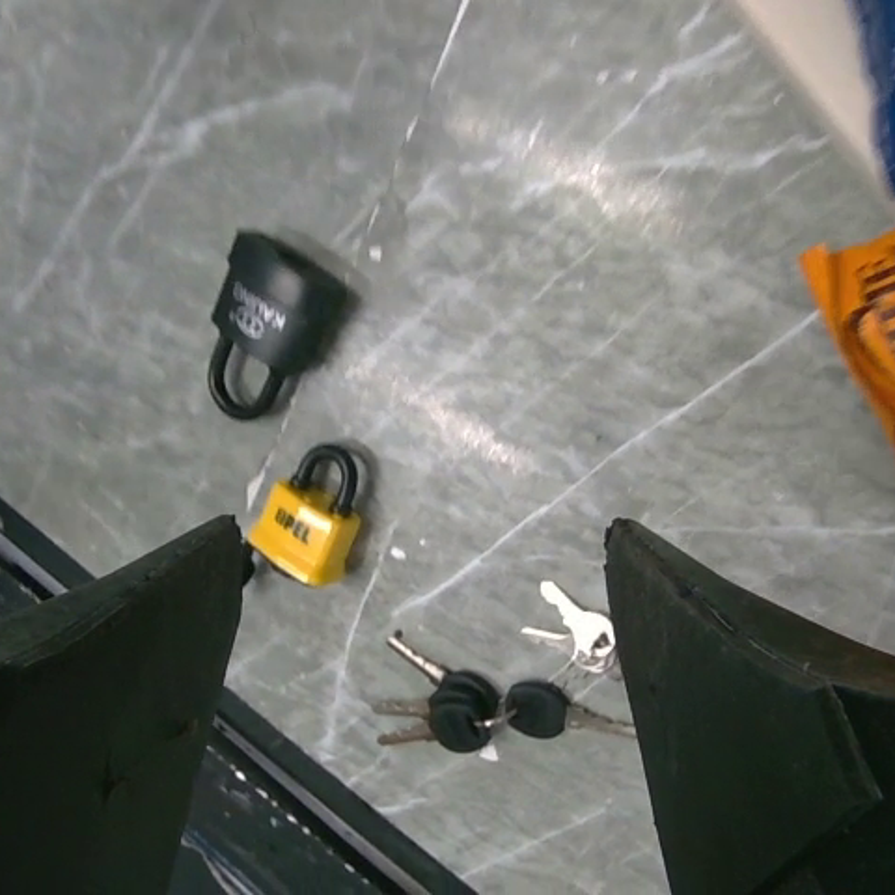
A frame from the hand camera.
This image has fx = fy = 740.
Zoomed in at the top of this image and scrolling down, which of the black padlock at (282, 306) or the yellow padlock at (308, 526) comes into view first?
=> The black padlock.
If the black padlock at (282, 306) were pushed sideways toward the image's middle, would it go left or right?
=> Right.
